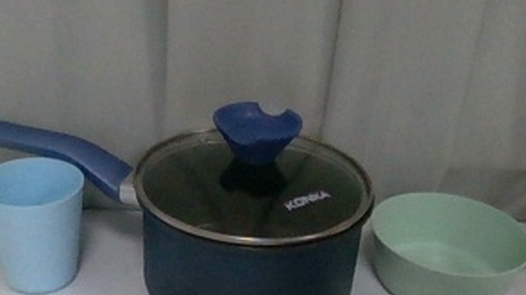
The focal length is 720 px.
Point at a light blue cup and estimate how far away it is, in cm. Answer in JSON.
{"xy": [31, 256], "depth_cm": 52.1}
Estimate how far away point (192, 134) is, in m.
0.575
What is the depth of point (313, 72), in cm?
55.7
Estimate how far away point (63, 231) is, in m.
0.519
